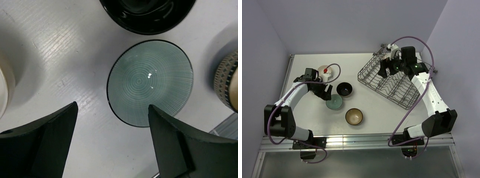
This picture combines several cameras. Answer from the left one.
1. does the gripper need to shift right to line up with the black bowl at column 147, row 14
Yep.
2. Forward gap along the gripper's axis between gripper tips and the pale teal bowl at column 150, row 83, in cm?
6 cm.
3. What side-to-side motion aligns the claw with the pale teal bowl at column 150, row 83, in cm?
Right by 5 cm.
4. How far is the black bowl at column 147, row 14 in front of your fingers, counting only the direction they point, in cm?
11 cm.
